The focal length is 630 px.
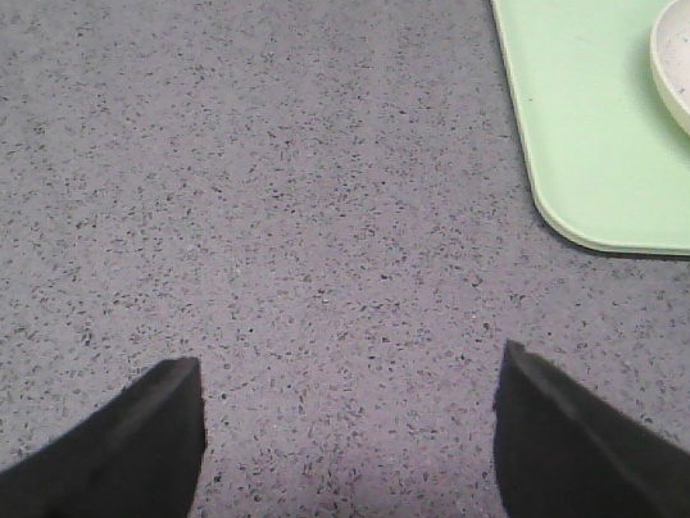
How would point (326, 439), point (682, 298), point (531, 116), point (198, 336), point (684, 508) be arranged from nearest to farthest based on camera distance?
point (684, 508)
point (326, 439)
point (198, 336)
point (682, 298)
point (531, 116)

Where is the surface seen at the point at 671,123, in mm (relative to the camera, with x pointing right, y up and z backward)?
(195, 81, -377)

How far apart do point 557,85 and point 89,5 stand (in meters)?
0.300

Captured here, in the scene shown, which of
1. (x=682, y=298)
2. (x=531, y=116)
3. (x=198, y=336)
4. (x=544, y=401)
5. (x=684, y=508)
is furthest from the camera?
(x=531, y=116)

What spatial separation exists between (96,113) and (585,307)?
27.6 centimetres

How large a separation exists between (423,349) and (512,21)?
0.260 m

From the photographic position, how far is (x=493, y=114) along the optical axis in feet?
1.224

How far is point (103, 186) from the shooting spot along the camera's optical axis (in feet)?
1.050

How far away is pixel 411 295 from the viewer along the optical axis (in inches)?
11.66

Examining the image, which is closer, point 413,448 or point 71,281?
point 413,448

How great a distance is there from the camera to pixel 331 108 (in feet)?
1.201

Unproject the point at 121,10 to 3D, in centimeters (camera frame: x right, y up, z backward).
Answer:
(-14.2, 15.8, -40.2)

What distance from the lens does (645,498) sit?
71 millimetres

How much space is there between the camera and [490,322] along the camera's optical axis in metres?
0.292

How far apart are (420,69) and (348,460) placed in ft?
0.812

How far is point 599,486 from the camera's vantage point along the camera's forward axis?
8.0cm

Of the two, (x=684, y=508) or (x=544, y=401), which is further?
(x=544, y=401)

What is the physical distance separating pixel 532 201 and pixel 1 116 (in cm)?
29.0

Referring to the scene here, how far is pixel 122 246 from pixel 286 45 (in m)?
0.175

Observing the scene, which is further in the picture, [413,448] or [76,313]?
[76,313]

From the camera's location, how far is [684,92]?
0.387 meters

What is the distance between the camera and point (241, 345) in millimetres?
275

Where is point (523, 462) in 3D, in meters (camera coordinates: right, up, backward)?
(0.029, -0.032, -0.101)
